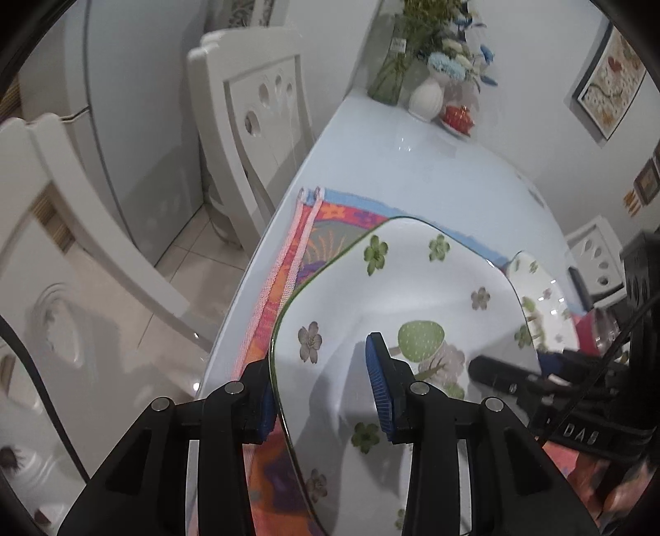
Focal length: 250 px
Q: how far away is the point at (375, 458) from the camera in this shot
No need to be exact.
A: 106 mm
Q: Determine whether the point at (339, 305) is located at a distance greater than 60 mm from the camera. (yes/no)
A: yes
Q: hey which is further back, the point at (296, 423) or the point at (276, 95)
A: the point at (276, 95)
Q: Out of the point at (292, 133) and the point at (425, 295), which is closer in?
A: the point at (425, 295)
